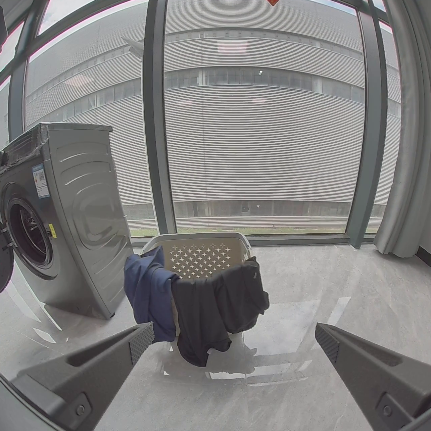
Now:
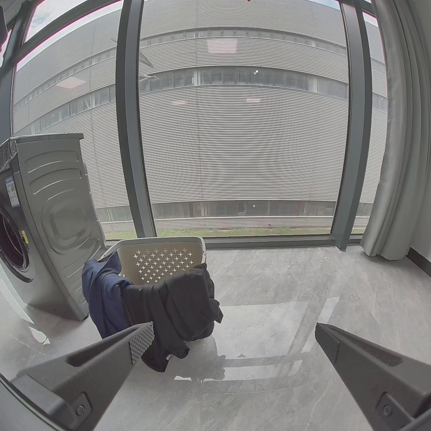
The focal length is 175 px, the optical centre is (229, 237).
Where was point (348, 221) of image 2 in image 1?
[363, 221]
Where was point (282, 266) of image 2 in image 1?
[304, 262]
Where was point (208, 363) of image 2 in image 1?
[248, 355]
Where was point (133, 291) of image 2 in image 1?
[184, 285]
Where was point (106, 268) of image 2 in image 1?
[154, 262]
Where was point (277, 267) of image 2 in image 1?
[299, 263]
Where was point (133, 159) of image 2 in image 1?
[159, 156]
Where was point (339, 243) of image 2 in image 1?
[354, 241]
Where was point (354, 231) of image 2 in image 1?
[368, 230]
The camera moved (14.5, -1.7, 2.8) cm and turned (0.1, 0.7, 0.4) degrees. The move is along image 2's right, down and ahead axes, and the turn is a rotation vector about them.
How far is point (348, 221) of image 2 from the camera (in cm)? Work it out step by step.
In image 1: (363, 221)
Lens distortion: too large to triangulate
Estimated depth ~ 113.8 cm
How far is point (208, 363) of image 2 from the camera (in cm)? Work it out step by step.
In image 1: (248, 355)
Lens distortion: too large to triangulate
Estimated depth ~ 55.4 cm
